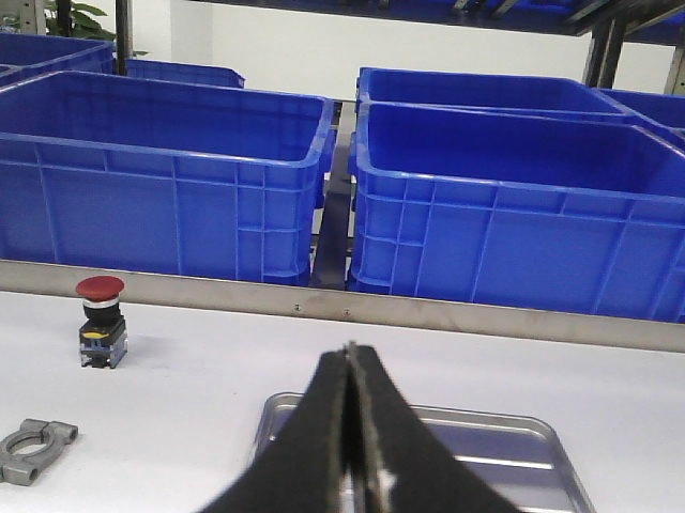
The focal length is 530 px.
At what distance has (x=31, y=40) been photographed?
1083 millimetres

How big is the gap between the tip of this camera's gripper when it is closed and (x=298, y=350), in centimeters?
42.0

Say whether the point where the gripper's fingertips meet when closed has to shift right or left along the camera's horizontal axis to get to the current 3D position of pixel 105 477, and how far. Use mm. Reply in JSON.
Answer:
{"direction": "left", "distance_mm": 160}

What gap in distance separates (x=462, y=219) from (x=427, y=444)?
18.95 inches

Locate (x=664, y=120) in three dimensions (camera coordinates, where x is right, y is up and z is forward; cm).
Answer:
(61.2, 23.4, 100.2)

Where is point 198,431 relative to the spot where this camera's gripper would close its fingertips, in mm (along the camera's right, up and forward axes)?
(-111, -111, 289)

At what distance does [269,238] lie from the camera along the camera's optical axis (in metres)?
0.57

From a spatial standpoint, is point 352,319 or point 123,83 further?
point 123,83

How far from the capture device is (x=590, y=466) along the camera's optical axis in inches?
15.96

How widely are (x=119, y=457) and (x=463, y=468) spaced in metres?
0.37

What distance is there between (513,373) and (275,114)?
1.683 ft

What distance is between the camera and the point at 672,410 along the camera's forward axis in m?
0.48

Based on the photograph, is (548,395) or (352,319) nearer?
(548,395)

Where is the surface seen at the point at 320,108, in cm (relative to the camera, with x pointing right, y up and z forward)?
(-2.9, 20.6, 80.2)

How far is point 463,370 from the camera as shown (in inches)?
20.38

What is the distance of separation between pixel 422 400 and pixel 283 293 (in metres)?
0.20

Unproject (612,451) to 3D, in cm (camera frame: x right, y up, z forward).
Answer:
(21.8, -16.5, 42.3)

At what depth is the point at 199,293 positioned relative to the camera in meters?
0.59

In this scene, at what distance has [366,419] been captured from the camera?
0.08m

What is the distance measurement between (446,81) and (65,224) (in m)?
0.76

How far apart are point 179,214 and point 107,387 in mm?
192

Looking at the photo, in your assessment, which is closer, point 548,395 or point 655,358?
point 548,395

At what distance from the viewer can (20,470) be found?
340 millimetres

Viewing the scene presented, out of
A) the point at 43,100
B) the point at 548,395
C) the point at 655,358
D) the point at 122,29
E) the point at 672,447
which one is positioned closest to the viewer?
the point at 672,447

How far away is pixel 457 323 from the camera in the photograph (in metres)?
0.59

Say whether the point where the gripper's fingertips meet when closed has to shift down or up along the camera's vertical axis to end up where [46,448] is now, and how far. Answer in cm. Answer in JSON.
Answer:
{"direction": "down", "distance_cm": 10.7}

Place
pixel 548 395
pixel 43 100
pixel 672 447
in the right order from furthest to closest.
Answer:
pixel 43 100 > pixel 548 395 > pixel 672 447
